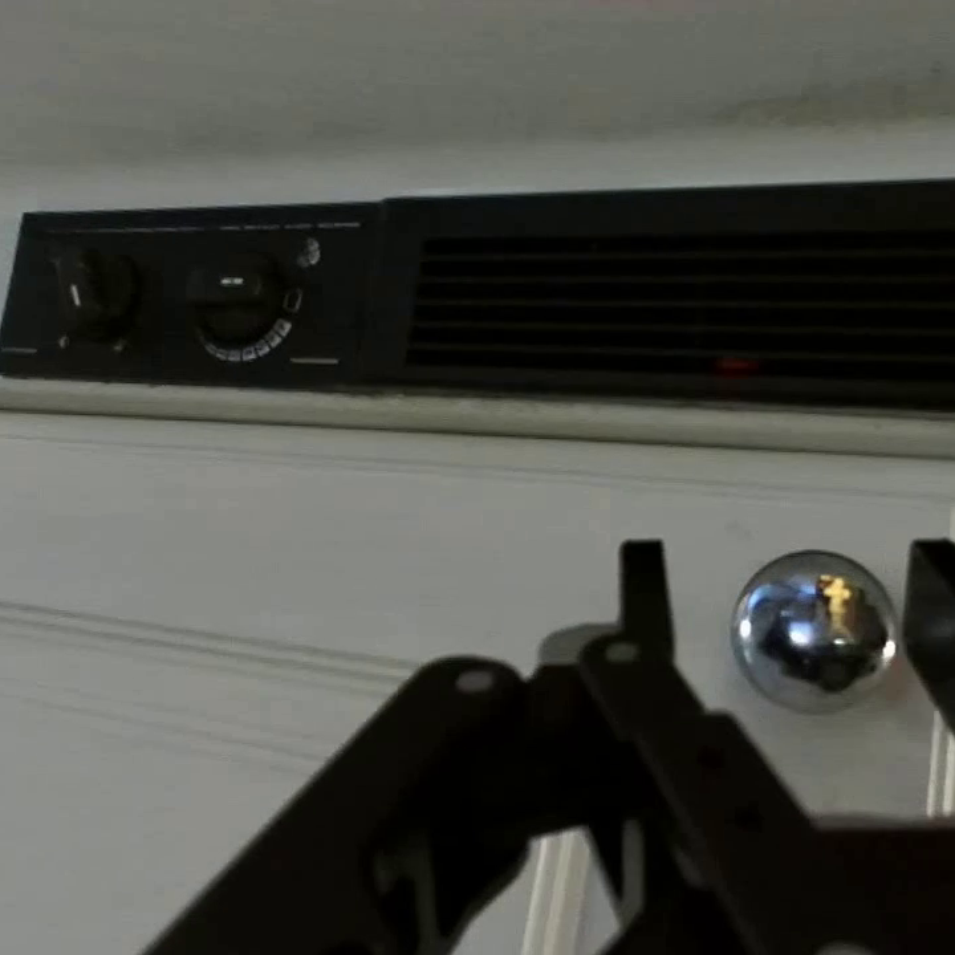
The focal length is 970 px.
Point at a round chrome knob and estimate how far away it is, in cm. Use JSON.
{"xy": [817, 630], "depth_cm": 19.0}
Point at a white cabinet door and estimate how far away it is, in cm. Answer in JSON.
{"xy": [161, 531], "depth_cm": 27.0}
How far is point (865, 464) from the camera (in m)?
0.215
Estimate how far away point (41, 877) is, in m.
0.248
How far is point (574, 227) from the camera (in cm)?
23.7
